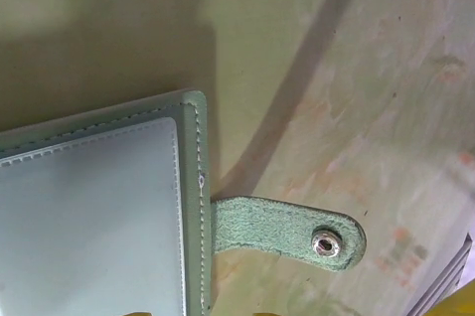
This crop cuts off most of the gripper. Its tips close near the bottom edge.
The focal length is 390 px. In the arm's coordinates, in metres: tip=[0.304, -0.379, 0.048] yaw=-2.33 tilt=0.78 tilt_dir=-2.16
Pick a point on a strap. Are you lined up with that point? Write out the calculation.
Strap: pixel (271, 231)
Spot straight below the gripper: (143, 266)
Gap right in the picture ≈ 0.049 m
Gap up in the picture ≈ -0.003 m
Picture right, in the arm's axes = (cos(yaw), sin(yaw)) = (cos(-2.33), sin(-2.33)) = (-0.688, -0.725)
Picture up, in the arm's axes = (-sin(yaw), cos(yaw)) = (0.725, -0.688)
Move = gap right * picture right + gap up * picture up = 0.049 * (-0.688, -0.725) + (-0.003) * (0.725, -0.688) = (-0.036, -0.033) m
Target = tip + move = (0.304, -0.379) + (-0.036, -0.033) = (0.268, -0.412) m
Distance to move = sqrt((-0.036)^2 + (-0.033)^2) = 0.049 m
Lined up (within 0.02 m)? 0.049 >= 0.02, so no
